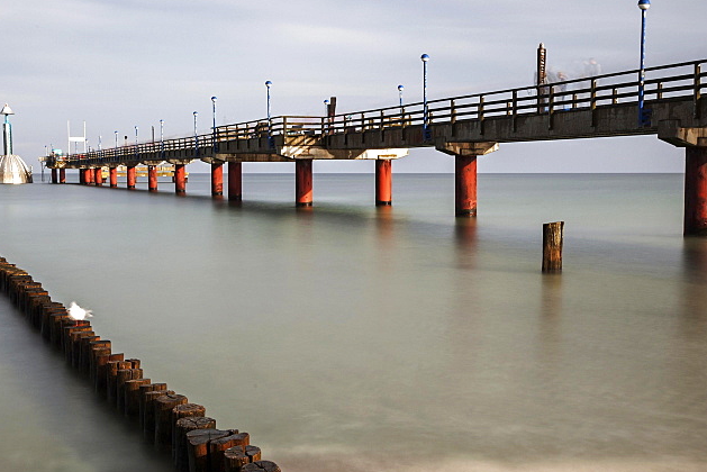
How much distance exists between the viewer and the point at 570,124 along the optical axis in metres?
31.4

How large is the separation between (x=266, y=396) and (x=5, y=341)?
5.79 m

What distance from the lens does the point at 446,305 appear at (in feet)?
58.8

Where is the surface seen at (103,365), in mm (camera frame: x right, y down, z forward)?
(-3106, 1622, 10605)

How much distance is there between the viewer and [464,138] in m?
37.9

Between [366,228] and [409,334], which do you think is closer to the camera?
[409,334]

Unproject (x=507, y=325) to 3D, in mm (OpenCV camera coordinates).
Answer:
(2866, 1663, 15546)

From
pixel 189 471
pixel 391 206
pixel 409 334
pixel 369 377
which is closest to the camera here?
pixel 189 471

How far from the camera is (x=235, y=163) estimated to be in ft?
219

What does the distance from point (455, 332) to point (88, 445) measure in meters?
7.64

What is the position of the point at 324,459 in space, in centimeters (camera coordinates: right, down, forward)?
(-29, 225, 847)

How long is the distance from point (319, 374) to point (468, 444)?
143 inches

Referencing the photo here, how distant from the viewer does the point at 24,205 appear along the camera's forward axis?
65.8 meters

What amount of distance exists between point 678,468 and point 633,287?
1289 cm

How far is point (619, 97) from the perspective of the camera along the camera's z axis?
2929 centimetres

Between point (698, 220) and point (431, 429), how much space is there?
27136 millimetres

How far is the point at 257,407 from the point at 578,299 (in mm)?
10113

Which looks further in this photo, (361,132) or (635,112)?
(361,132)

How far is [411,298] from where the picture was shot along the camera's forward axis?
18993 mm

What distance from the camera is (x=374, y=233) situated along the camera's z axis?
37.2m

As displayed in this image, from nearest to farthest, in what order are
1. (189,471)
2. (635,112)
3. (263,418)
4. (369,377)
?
1. (189,471)
2. (263,418)
3. (369,377)
4. (635,112)

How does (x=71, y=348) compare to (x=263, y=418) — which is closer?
(x=263, y=418)

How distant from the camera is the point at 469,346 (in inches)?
540
